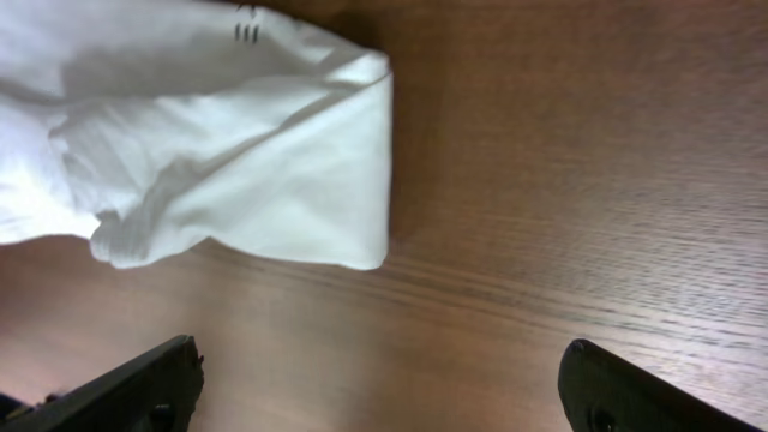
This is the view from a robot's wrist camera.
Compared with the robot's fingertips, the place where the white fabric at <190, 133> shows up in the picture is higher.
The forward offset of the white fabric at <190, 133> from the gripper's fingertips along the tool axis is 15.2cm.
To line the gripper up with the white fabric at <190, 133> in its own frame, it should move 11.2cm left and 2.0cm up.
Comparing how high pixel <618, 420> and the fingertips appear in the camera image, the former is lower.
